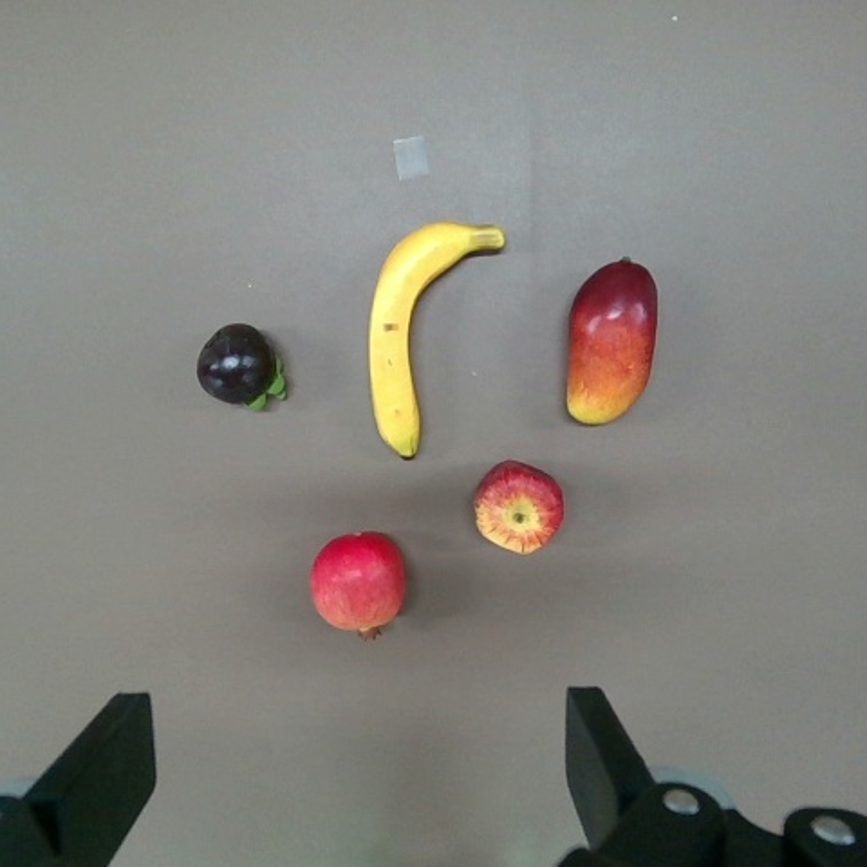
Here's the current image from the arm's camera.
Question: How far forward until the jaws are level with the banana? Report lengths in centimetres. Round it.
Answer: approximately 37 cm

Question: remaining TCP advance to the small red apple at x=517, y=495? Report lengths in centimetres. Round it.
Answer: approximately 35 cm

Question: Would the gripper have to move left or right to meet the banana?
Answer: right

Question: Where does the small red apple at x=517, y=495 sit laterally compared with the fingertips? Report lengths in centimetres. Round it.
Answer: right by 9 cm

